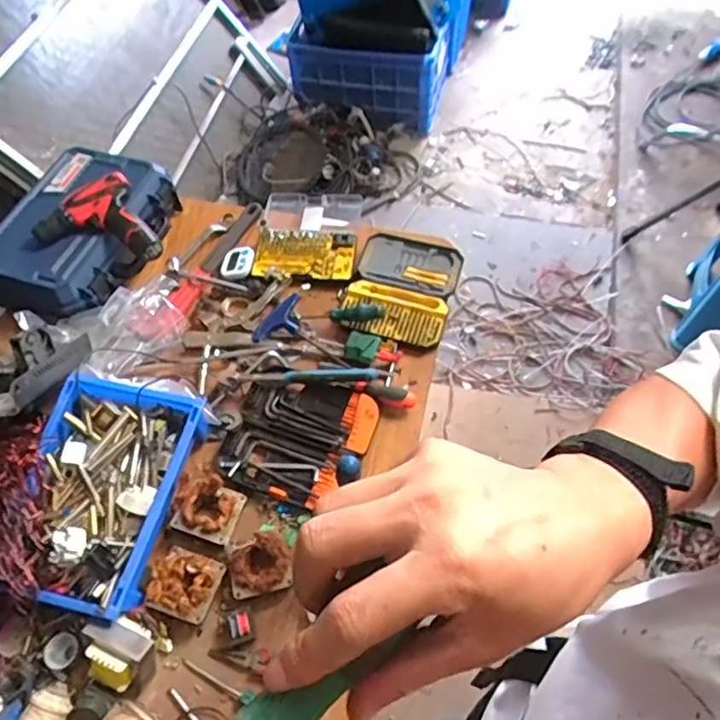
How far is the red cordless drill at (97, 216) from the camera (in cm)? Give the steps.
Edge pixels: (32, 235), (156, 235)
Physical size ≈ 21.9 cm
Size in pixels = 156 − 32 = 124 px
Focal length ≈ 590 px
Depth = focal length × physical size / size in pixels = 590 × 21.9 / 124 = 104.2 cm
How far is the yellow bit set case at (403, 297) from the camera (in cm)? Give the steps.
Edge pixels: (341, 293), (445, 325)
Physical size ≈ 19.8 cm
Size in pixels = √((445 − 341)² + (325 − 293)²) = 109 px
Depth = focal length × physical size / size in pixels = 590 × 19.8 / 109 = 107.2 cm
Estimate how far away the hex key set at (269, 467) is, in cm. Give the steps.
Edge pixels: (220, 449), (336, 486)
Physical size ≈ 18.6 cm
Size in pixels = √((336 − 220)² + (486 − 449)²) = 122 px
Depth = focal length × physical size / size in pixels = 590 × 18.6 / 122 = 90.0 cm
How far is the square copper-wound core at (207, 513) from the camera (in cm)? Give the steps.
Edge pixels: (174, 494), (238, 519)
Physical size ≈ 9.9 cm
Size in pixels = √((238 − 174)² + (519 − 494)²) = 69 px
Depth = focal length × physical size / size in pixels = 590 × 9.9 / 69 = 84.7 cm
